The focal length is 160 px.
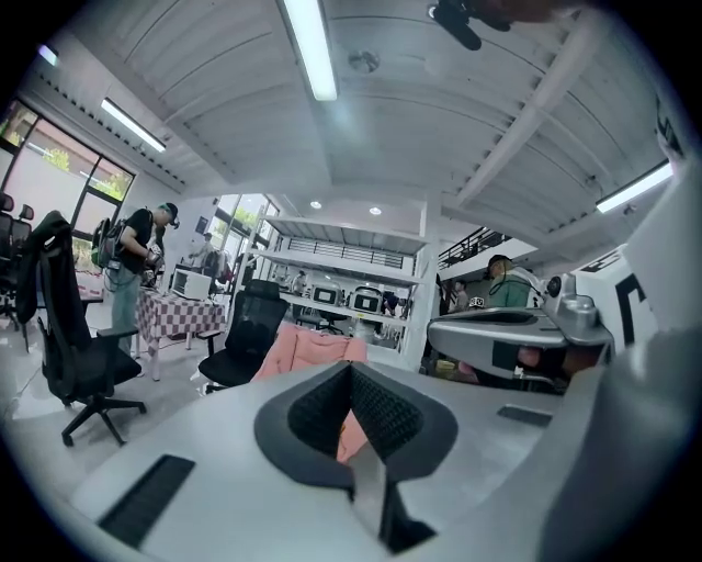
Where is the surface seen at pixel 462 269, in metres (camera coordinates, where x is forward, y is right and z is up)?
(4.785, 3.689, 0.386)

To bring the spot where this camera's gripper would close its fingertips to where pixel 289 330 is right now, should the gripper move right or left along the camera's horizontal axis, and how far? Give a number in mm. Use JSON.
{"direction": "left", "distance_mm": 427}

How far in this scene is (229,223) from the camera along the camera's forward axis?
402.0 cm

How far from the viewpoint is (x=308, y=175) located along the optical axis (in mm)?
2235

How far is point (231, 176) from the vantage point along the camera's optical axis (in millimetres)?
2223

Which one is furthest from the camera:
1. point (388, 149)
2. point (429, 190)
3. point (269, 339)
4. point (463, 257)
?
point (463, 257)

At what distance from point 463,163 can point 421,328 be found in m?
1.932

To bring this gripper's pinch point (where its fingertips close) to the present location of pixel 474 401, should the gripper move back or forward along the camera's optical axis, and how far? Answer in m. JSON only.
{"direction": "back", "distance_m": 0.066}

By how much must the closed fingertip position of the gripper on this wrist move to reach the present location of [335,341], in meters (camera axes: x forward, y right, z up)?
(1.041, -0.105, -0.382)

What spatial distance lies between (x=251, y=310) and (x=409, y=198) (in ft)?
7.780

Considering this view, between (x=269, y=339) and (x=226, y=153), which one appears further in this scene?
(x=226, y=153)

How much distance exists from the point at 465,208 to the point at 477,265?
3.083m

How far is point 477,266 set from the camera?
416.2 cm

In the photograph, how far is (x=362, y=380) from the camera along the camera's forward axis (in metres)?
0.092

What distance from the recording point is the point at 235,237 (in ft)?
14.093

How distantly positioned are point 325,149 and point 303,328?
6.363 feet

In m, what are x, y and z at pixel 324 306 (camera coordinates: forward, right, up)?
(1.509, -0.226, -0.235)

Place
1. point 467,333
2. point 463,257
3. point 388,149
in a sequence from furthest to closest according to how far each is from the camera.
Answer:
point 463,257
point 388,149
point 467,333

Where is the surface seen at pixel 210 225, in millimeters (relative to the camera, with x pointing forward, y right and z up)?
(3458, -3588, 1448)

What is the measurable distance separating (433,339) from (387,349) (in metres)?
2.063

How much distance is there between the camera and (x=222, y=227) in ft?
12.627

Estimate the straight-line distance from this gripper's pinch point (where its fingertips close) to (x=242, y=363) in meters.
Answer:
1.465

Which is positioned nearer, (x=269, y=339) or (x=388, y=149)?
(x=269, y=339)

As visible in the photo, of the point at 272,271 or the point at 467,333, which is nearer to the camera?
the point at 467,333

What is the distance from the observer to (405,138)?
1.398 metres

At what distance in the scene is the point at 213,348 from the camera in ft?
3.510

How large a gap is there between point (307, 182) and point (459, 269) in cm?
518.1
